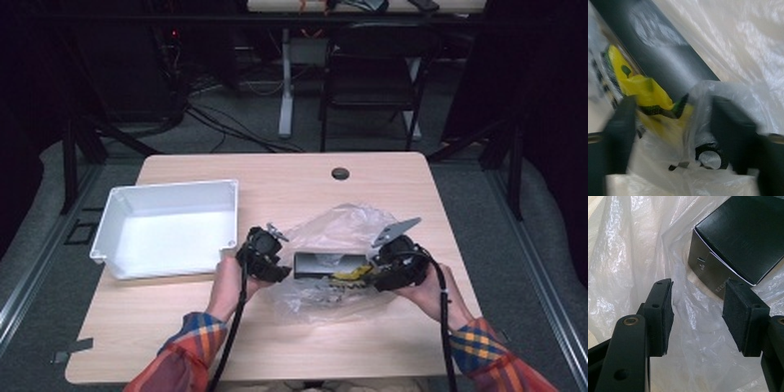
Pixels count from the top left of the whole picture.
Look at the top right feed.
I need to know: is the spot at x=636, y=12 nearer the camera than the spot at x=723, y=122 is? Answer: No
Find the depth of the spot at x=736, y=69. Answer: About 21.8 cm
Depth to the spot at x=594, y=179, please. Answer: About 4.6 cm
